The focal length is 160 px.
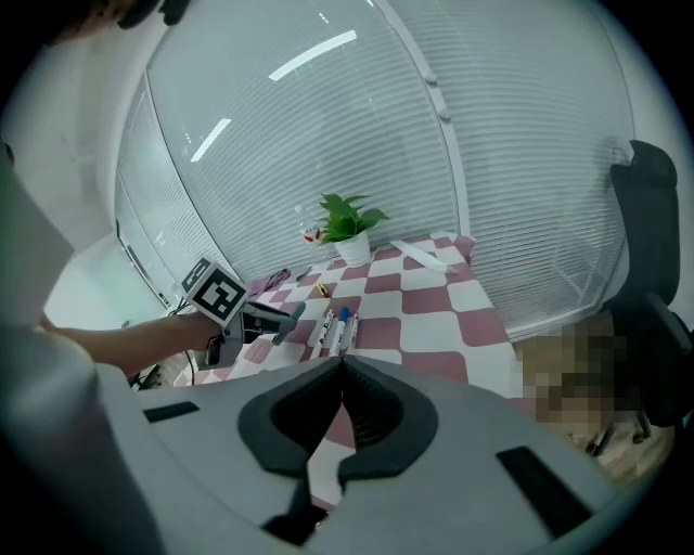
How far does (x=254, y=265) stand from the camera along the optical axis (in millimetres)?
808

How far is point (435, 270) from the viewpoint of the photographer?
334mm

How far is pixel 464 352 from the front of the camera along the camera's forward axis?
6.86 inches

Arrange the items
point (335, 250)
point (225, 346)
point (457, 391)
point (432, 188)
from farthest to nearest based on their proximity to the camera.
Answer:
point (335, 250) → point (432, 188) → point (225, 346) → point (457, 391)

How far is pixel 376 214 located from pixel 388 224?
0.180 metres

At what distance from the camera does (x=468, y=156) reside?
342mm

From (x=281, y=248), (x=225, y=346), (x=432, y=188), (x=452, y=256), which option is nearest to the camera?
(x=225, y=346)

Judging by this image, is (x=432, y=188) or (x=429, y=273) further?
(x=432, y=188)

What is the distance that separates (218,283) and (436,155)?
0.589 m

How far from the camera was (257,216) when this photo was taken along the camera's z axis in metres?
0.633

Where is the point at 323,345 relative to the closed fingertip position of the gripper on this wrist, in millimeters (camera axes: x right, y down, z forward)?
(-31, 79, 180)

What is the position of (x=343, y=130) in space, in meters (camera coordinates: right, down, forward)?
(-0.004, -0.428, 0.395)

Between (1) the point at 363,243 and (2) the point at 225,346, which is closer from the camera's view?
(2) the point at 225,346

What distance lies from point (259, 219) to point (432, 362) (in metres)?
0.751

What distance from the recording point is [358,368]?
0.281 ft

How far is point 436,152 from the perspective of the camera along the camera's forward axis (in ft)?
1.211

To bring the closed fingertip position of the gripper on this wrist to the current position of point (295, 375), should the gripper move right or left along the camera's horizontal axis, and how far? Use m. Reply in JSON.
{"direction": "left", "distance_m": 0.019}

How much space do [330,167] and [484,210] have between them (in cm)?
51.8

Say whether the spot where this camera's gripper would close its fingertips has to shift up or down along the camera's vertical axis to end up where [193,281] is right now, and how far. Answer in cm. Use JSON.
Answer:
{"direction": "up", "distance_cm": 4.4}

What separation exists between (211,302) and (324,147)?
0.518m

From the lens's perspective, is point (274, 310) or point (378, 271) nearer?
point (274, 310)

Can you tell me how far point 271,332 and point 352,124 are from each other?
1.872ft

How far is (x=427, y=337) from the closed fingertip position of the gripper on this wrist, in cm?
17.8

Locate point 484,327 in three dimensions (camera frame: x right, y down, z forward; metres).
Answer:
(0.201, 0.078, 0.187)

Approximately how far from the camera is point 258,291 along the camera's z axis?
630mm

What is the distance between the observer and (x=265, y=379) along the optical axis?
6.8 centimetres

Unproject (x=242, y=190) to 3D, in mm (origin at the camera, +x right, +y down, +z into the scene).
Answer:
(-427, -351, 576)
